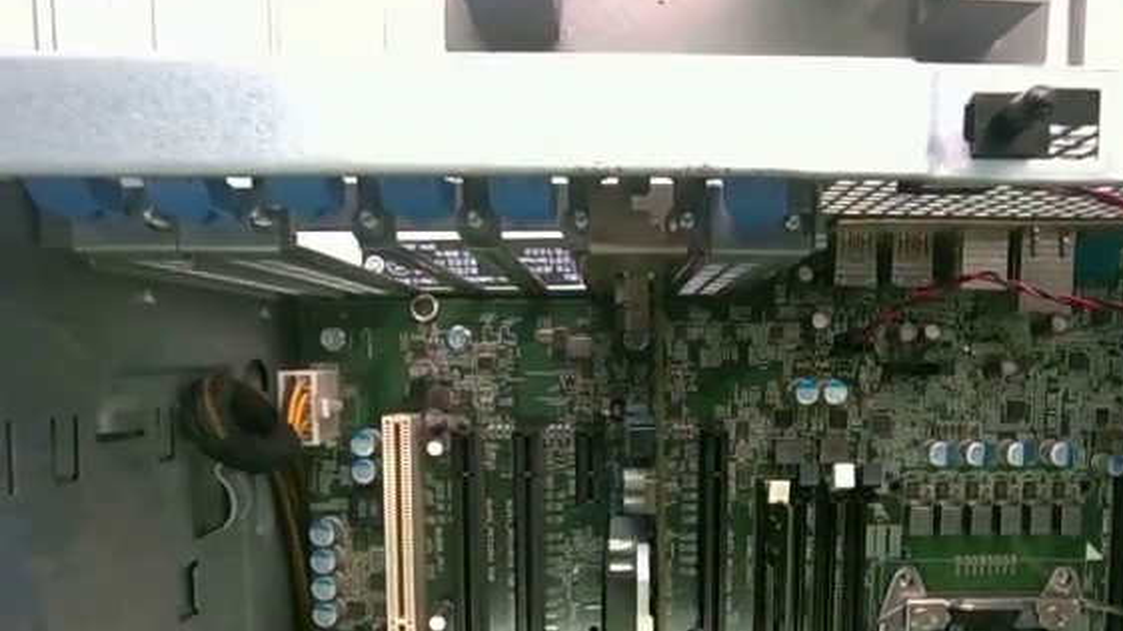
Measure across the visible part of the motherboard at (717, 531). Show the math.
Actual size ≈ 27.2 cm
Opposite edges: (310, 536), (1112, 528)
Apparent size = √((1112 − 310)² + (536 − 528)²) = 802 px
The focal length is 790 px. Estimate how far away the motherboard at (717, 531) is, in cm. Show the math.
Depth = focal length × actual size / apparent size = 790 × 27.2 / 802 = 26.8 cm
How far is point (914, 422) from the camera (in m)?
0.265
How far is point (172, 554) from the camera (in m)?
0.199
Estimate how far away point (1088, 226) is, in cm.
22.9
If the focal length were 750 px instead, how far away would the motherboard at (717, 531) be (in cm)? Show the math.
Depth = focal length × actual size / apparent size = 750 × 27.2 / 802 = 25.4 cm
